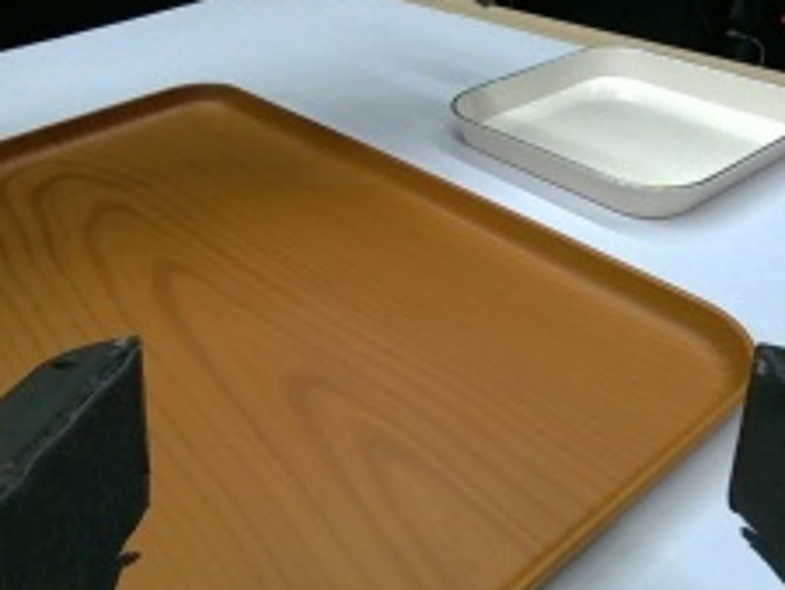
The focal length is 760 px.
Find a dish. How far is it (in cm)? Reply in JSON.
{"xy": [636, 120], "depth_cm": 41.2}
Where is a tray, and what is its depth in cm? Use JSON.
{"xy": [204, 357], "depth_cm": 27.8}
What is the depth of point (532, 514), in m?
0.213
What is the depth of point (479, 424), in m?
0.242
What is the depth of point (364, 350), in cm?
27.4
